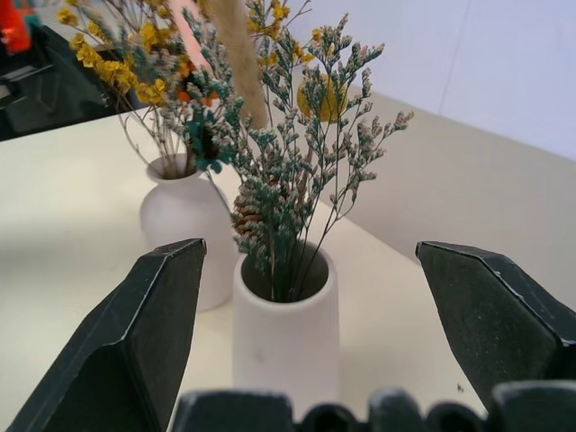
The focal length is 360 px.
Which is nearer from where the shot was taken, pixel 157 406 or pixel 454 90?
pixel 157 406

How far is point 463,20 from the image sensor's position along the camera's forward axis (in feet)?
1.370

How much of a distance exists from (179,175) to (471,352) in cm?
26.3

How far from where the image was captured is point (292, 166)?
0.175 meters

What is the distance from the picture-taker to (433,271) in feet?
0.313

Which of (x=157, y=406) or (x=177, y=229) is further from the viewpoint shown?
(x=177, y=229)

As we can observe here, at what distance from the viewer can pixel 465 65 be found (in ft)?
1.415

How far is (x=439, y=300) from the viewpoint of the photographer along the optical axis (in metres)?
0.092

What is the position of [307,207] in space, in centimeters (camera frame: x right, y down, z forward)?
(1.2, -0.4, 18.9)

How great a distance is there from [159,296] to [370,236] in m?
0.406

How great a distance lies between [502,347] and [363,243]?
377mm

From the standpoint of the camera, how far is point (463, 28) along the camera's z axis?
0.420 m

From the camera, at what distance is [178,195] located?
286 mm

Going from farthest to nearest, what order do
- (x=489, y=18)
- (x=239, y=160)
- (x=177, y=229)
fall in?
(x=489, y=18), (x=177, y=229), (x=239, y=160)

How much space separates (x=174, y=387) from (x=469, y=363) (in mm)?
65

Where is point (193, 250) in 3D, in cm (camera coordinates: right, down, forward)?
(-2.4, 0.9, 9.3)

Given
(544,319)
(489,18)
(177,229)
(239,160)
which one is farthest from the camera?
(489,18)

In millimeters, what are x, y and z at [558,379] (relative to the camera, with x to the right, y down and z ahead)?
(46, 27, 59)

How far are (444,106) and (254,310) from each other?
41.1cm

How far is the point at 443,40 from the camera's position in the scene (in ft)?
1.464

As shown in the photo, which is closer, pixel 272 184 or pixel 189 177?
pixel 272 184

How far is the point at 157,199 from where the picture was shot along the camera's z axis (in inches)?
11.49

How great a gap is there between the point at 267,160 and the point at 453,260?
10.7 centimetres
